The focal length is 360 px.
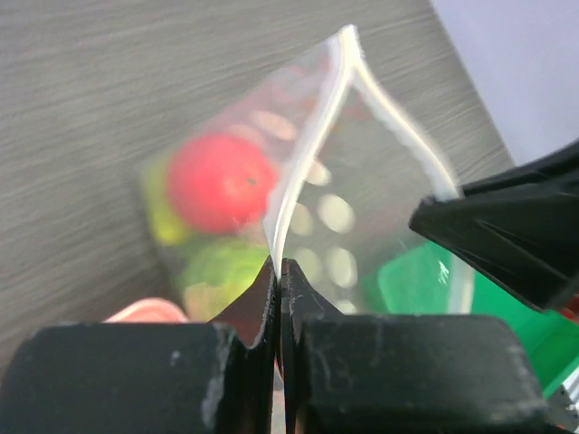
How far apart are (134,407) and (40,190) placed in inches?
15.00

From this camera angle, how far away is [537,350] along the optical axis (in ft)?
1.733

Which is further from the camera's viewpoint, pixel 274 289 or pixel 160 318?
pixel 160 318

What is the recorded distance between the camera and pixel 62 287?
12.83 inches

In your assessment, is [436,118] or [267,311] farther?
[436,118]

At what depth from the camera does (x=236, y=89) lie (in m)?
0.434

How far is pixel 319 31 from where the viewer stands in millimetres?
502

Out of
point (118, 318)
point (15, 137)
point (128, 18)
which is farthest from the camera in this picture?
point (128, 18)

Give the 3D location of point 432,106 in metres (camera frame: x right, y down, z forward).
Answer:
(0.226, -0.179, 0.560)

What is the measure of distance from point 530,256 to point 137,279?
32.6 centimetres

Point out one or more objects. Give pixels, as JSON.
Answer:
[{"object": "apple", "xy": [218, 180]}]

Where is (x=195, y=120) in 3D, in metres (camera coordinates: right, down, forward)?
(-0.108, -0.113, 0.406)

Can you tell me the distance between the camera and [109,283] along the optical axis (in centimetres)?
34.1

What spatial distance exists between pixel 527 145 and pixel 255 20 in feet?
1.639

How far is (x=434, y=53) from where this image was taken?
587mm

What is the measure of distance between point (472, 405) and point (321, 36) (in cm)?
54.7

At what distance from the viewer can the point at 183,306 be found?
1.187ft

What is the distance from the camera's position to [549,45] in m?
0.540
